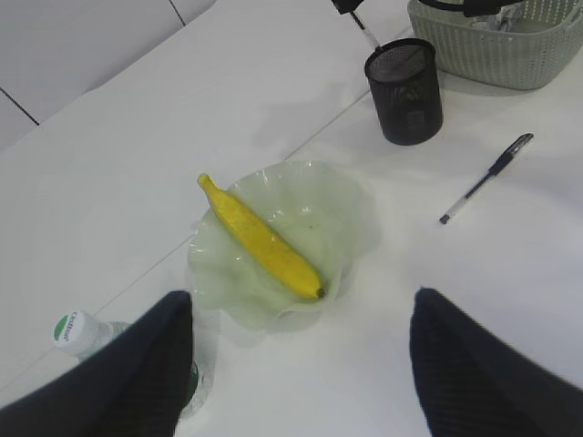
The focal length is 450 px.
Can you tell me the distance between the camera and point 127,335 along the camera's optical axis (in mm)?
94

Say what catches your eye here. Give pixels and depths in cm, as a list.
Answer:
- holder (405, 89): 52.7 cm

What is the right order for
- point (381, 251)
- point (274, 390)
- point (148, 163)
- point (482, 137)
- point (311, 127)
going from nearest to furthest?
point (274, 390) → point (381, 251) → point (482, 137) → point (311, 127) → point (148, 163)

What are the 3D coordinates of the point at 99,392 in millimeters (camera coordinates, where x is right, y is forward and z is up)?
(-32, 74, -31)

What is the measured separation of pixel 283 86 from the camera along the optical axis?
774mm

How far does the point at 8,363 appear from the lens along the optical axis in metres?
0.601

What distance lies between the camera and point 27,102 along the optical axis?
969mm

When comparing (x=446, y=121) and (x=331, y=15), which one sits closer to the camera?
(x=446, y=121)

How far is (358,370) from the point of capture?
0.435 metres

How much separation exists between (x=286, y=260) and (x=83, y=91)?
2.535ft

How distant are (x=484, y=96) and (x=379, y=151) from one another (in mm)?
155

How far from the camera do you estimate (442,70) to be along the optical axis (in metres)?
0.652

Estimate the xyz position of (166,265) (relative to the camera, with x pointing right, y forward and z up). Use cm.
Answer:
(-17.2, 61.1, -8.3)

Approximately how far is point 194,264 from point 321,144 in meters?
0.257

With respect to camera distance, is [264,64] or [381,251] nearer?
[381,251]

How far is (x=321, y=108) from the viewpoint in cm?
70.2

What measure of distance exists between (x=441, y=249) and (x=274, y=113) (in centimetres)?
37.3

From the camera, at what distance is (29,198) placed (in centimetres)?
83.4
